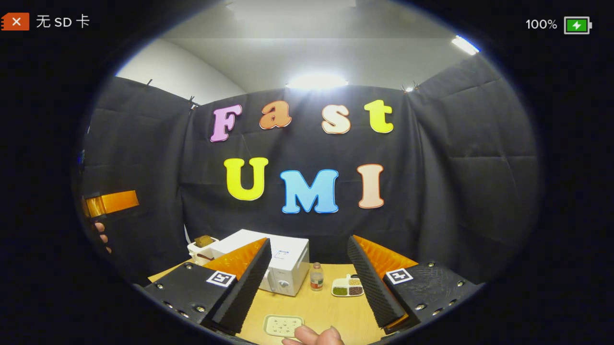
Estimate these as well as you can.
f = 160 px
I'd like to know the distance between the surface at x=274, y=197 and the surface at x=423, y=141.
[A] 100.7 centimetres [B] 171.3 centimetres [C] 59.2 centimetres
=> A
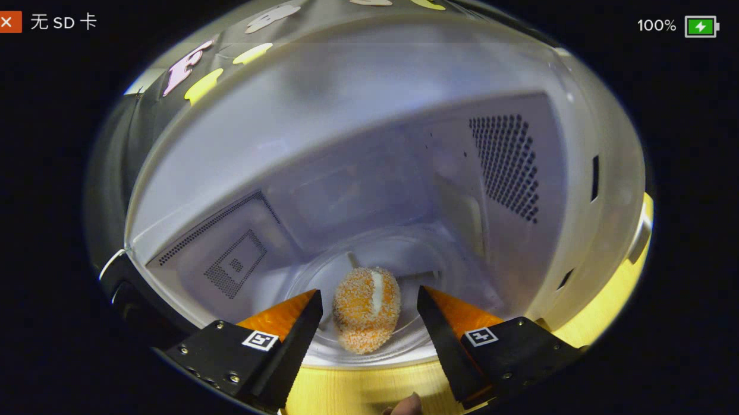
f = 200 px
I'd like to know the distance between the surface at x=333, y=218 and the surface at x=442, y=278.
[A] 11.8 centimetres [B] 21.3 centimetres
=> B
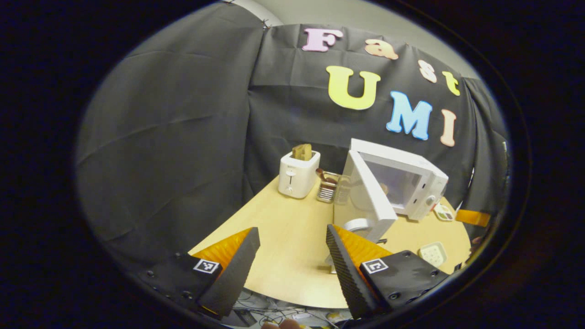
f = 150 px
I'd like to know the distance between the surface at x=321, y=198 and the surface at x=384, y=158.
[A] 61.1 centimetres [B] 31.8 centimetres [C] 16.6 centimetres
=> B
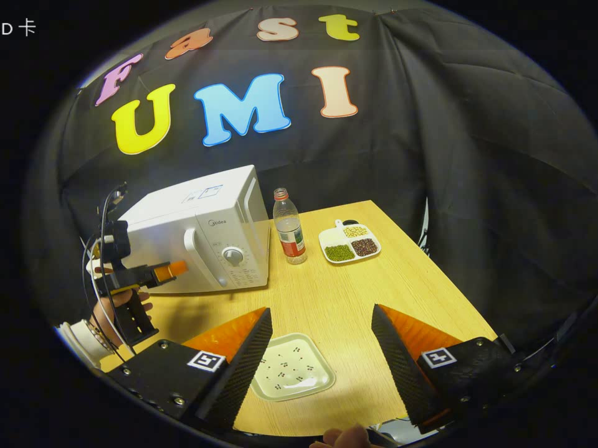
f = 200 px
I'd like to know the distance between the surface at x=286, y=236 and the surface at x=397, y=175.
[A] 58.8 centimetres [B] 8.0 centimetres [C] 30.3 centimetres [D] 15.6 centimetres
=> A
